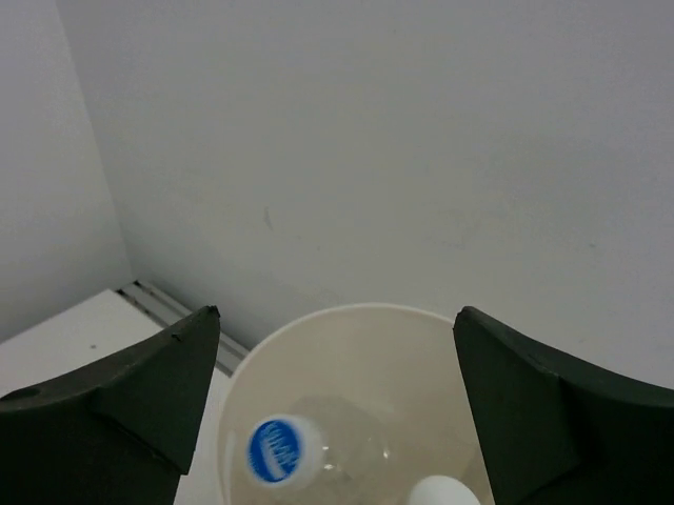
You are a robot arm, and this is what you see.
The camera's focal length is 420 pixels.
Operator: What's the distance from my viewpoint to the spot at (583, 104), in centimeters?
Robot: 24.8 centimeters.
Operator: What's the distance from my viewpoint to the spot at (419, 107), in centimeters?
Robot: 31.2 centimeters.
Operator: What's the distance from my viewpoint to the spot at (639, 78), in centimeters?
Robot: 22.7 centimeters.
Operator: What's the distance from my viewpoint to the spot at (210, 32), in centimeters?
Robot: 41.2 centimeters.
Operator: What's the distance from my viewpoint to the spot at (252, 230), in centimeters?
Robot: 50.3 centimeters.
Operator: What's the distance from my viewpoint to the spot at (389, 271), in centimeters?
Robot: 39.7 centimeters.
